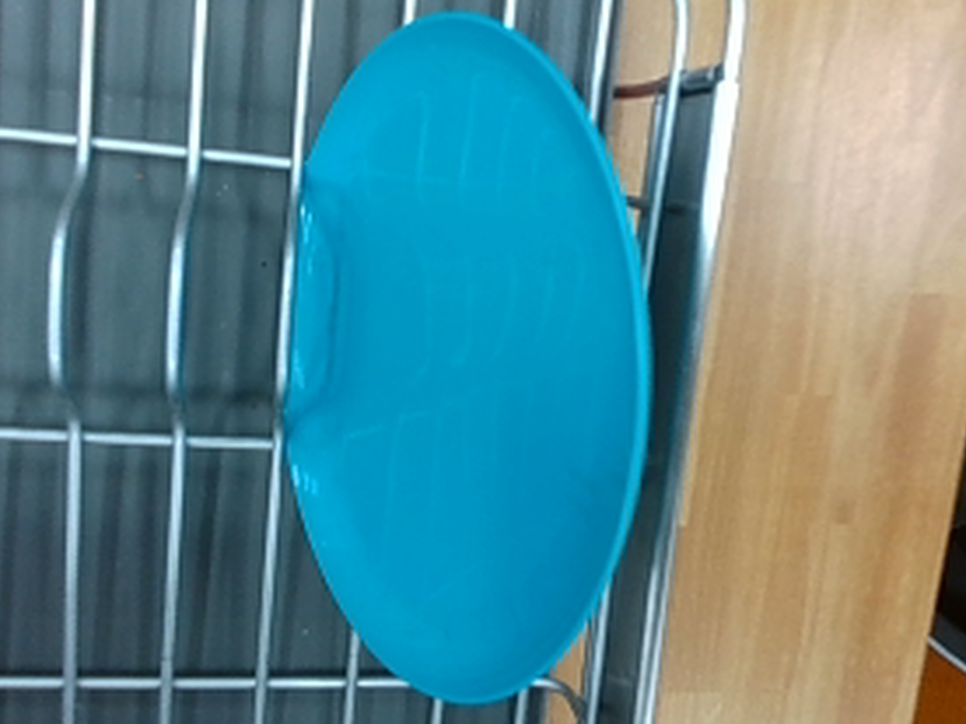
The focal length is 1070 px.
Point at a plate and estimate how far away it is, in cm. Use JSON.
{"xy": [467, 348], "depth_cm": 28.1}
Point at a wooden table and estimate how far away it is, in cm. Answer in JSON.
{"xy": [862, 313], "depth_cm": 43.2}
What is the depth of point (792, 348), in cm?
42.9
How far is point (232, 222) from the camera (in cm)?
35.1
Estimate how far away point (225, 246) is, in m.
0.35
